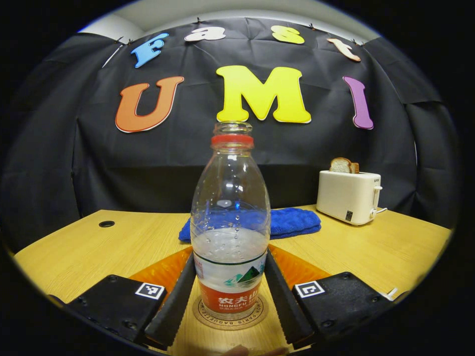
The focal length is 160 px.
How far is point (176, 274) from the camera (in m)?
0.084
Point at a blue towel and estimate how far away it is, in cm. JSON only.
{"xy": [294, 221], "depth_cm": 33.5}
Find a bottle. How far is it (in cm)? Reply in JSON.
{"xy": [230, 205], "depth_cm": 9.2}
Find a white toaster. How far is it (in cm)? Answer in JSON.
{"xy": [347, 190], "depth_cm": 34.6}
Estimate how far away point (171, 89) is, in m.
0.465
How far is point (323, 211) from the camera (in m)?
0.438
